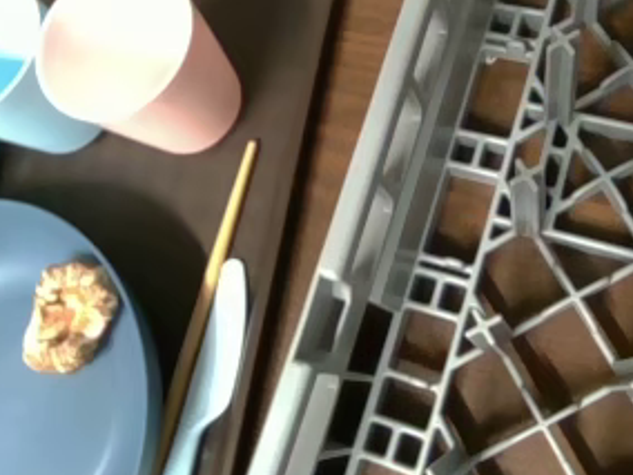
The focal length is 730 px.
1. distance from the spot at <206, 386> to the spot at <565, 420>? (Unit: mm)
164mm
2. distance from the spot at <464, 262> to the spot at <393, 275>? (Unit: mm)
51mm
3. distance from the spot at <580, 228> to the spot at <342, 366>? (Unit: mm)
127mm
4. What is the range offset of the spot at <206, 386> behind the spot at <393, 275>? (Unit: mm)
53mm
5. am i right that the spot at <342, 366> is further from camera than the spot at <580, 228>
nope
6. Has the spot at <565, 420> got more than 200mm of space between it and the camera?
yep
7. I want to know how far the spot at <112, 103> is from the camera. (Unit: mm)
343mm
